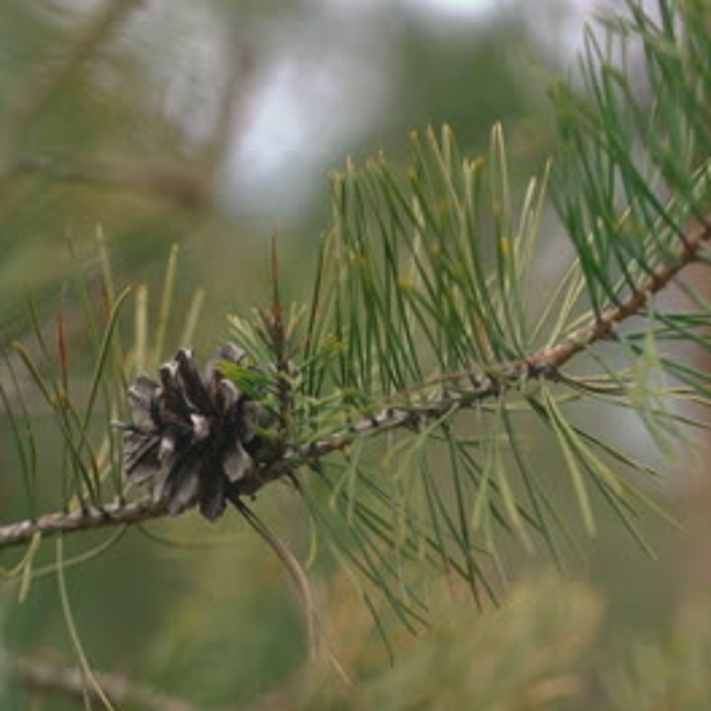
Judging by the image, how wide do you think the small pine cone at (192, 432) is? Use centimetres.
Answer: Around 4.0 cm
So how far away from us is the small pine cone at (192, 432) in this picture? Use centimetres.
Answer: Around 45.1 cm
